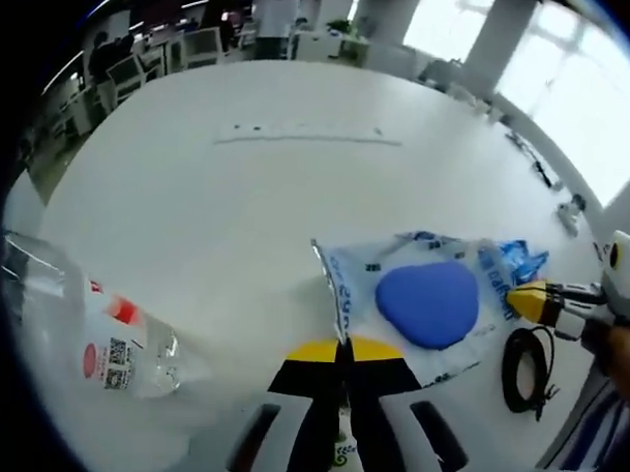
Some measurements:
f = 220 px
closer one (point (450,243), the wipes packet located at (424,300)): the wipes packet located at (424,300)
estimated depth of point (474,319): 15 cm
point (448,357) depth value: 14 cm
